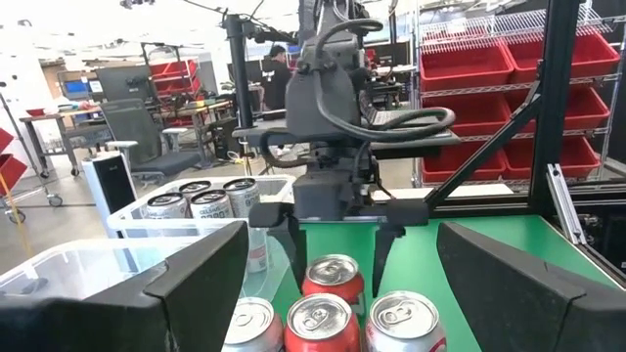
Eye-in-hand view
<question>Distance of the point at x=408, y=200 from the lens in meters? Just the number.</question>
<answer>0.32</answer>
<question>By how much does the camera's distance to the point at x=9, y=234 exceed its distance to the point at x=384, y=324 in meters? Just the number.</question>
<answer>2.82</answer>
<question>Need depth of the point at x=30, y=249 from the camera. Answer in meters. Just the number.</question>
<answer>2.69</answer>
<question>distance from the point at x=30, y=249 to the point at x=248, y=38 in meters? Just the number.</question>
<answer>2.91</answer>
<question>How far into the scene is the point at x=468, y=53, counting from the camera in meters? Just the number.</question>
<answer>2.32</answer>
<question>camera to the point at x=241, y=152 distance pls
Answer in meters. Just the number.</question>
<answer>1.26</answer>
